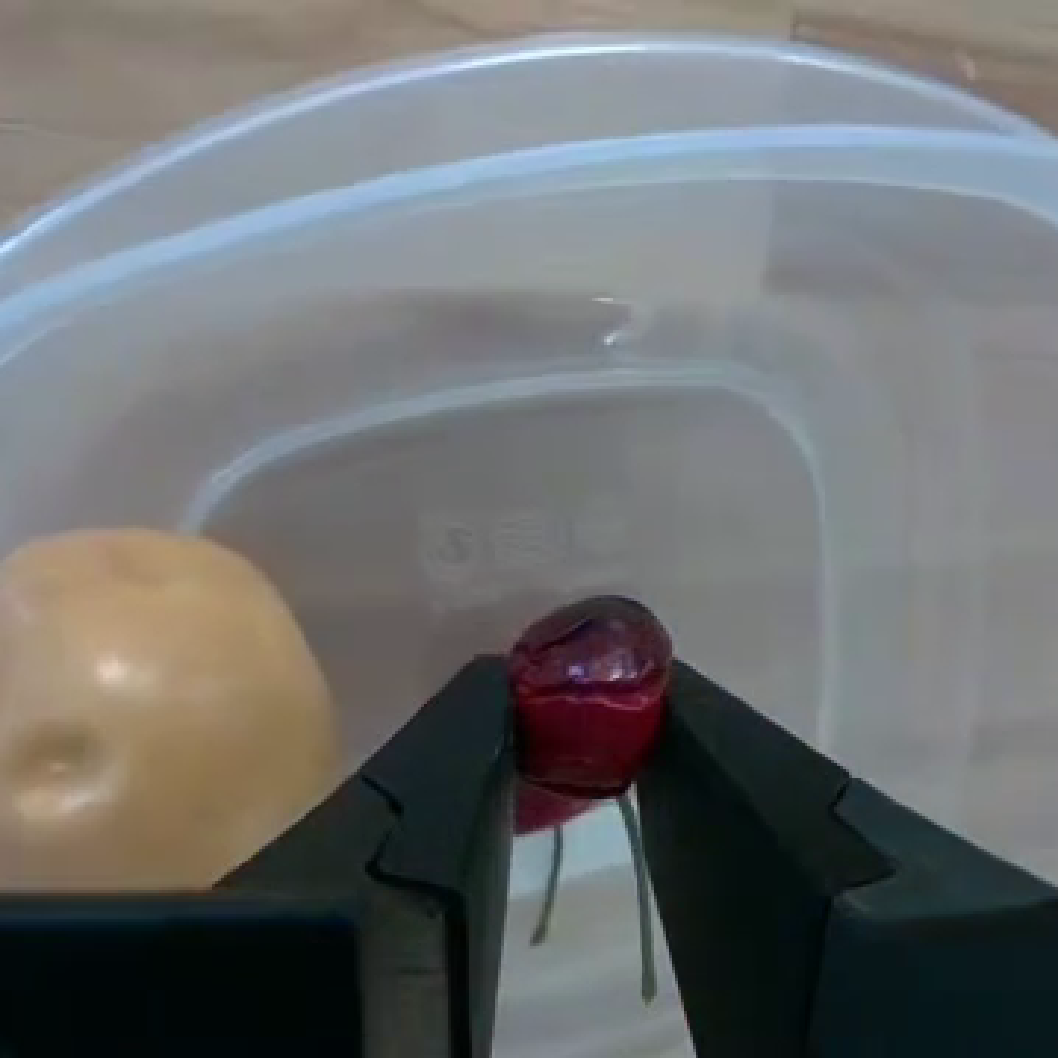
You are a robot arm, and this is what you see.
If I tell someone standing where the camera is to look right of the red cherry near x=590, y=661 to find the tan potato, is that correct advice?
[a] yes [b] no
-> b
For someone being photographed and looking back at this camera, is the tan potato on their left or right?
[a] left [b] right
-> b
